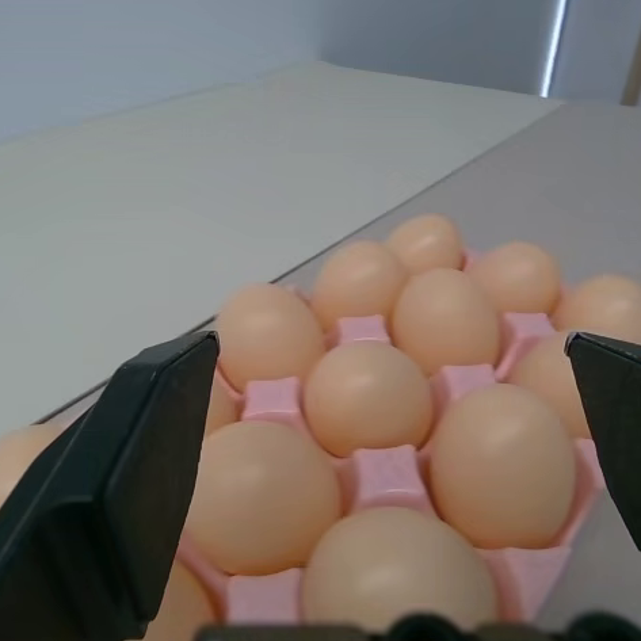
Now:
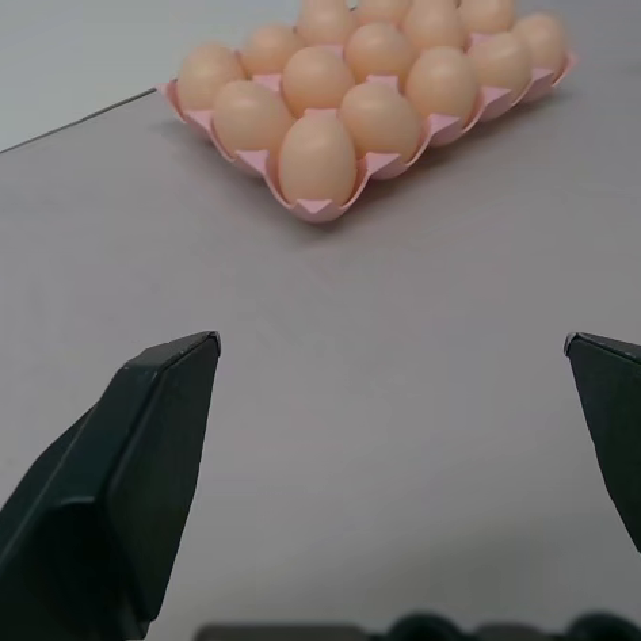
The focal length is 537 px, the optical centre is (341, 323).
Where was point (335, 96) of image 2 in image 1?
[296, 517]
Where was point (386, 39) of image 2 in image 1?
[379, 368]
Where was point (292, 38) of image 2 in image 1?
hidden
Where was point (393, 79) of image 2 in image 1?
[404, 443]
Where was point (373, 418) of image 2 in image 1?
out of view
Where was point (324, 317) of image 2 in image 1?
out of view
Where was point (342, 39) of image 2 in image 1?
[296, 361]
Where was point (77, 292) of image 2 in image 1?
out of view
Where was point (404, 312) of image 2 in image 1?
out of view
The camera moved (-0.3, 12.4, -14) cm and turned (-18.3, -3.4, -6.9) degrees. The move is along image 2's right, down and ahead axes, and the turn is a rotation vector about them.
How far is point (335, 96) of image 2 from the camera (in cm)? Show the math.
Same point in image 1: (296, 517)
Lens distortion: small
With the camera's turn undone = (296, 517) rotated by (18.3, 3.4, 6.9) degrees = (318, 333)
Shift in y = 333 - 96 = 237 px
Pixels from centre = 333 - 323 = 10 px
Depth = (focal length * move down - pixels from centre * move ahead) / shift = (537 * 12.4 - 10 * (-14)) / 237 = (6658.8 - (-140)) / 237 = 6798.8 / 237 = 28.7 cm
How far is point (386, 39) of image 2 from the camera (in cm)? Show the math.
Same point in image 1: (379, 368)
Lens distortion: small
With the camera's turn undone = (379, 368) rotated by (18.3, 3.4, 6.9) degrees = (417, 201)
Shift in y = 201 - 39 = 162 px
Pixels from centre = 201 - 323 = -122 px
Depth = (focal length * move down - pixels from centre * move ahead) / shift = (537 * 12.4 - (-122) * (-14)) / 162 = (6658.8 - 1708) / 162 = 4950.8 / 162 = 30.6 cm
